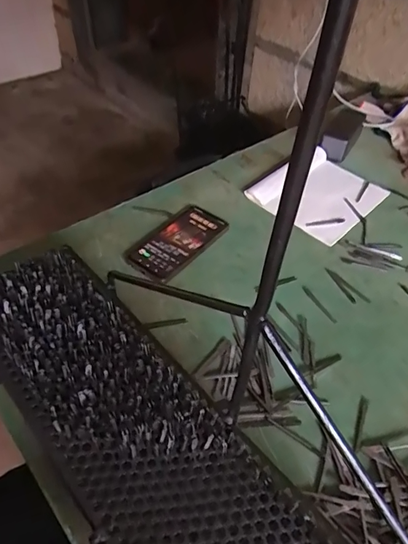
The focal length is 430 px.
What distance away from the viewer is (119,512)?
0.344 m

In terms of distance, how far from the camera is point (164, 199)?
727 mm

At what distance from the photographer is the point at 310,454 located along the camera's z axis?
447 millimetres

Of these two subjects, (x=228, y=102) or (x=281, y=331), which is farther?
(x=228, y=102)

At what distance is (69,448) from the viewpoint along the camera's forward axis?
374 mm

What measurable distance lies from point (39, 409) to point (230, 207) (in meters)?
0.435

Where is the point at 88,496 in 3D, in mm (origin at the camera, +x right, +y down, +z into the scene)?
(-93, 181, 348)

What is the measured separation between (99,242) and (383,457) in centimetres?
45.8

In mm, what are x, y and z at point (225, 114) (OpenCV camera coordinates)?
(66, -489, 1339)

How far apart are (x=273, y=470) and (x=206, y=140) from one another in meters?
1.205

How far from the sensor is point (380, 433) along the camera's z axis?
46.5 cm

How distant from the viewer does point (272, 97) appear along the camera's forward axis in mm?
1357

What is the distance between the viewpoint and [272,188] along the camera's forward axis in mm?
732

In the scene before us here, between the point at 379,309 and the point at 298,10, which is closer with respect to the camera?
the point at 379,309

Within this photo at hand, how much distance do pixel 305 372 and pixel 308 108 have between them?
39.0 cm

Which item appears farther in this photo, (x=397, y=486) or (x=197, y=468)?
(x=397, y=486)

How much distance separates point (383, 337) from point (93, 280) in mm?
372

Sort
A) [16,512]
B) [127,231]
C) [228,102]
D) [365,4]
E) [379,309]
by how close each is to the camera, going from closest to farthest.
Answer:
[16,512] < [379,309] < [127,231] < [365,4] < [228,102]

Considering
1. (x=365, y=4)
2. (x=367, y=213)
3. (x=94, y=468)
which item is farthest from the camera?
(x=365, y=4)

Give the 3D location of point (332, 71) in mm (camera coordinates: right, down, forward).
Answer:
(50, -78, 168)

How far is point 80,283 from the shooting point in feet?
1.610

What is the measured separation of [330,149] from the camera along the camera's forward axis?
80.9 cm

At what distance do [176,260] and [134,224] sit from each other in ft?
0.334
